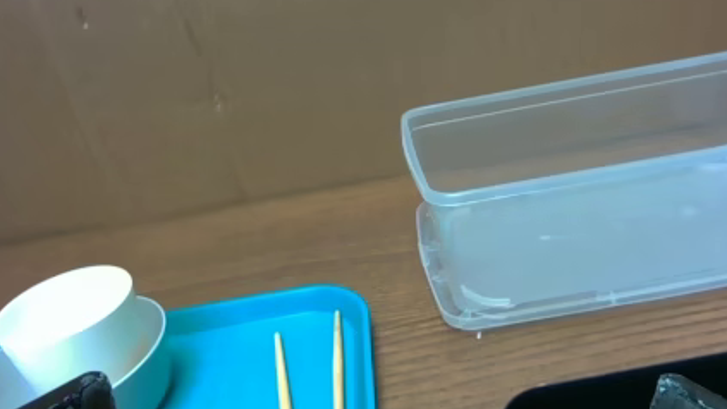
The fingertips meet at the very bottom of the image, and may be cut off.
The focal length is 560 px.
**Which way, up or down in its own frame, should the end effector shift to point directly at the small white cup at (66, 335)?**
Down

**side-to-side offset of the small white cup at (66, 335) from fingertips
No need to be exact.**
Left 17 centimetres

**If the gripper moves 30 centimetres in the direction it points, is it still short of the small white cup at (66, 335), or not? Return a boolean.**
False

